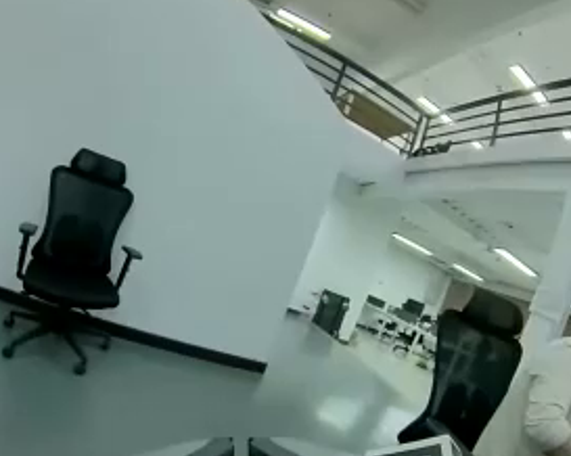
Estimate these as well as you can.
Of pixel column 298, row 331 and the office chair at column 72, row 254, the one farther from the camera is pixel column 298, row 331.
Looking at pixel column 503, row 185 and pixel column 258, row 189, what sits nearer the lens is pixel column 258, row 189.
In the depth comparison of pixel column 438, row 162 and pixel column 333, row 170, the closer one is pixel column 333, row 170.
